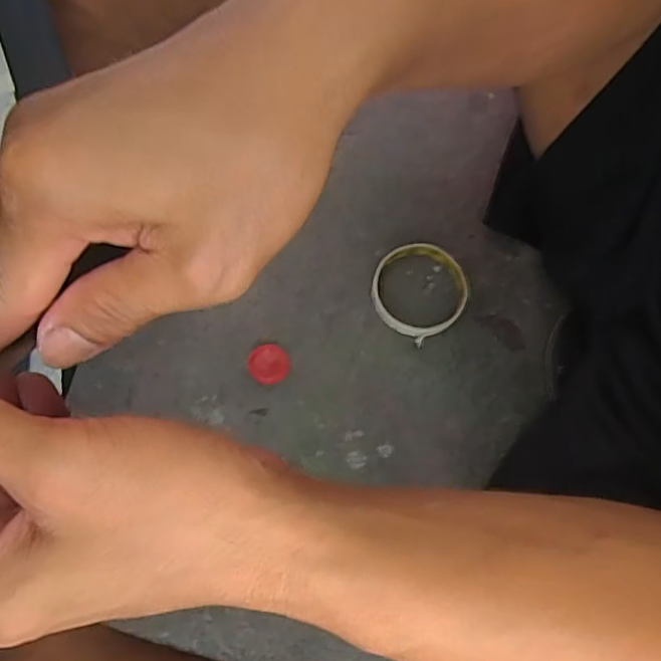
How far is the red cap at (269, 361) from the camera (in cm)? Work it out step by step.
Edges: (247, 364), (291, 364)
True span ≈ 3.8 cm
Span in the image = 291 - 247 = 44 px
Focal length ≈ 560 px
Distance = focal length · true span / span in the image = 560 · 3.8 / 44 = 48.4 cm
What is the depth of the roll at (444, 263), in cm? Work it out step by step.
Edges: (384, 256), (453, 324)
True span ≈ 8.8 cm
Span in the image = √((453 - 384)² + (324 - 256)²) = 97 px
Distance = focal length · true span / span in the image = 560 · 8.8 / 97 = 50.8 cm
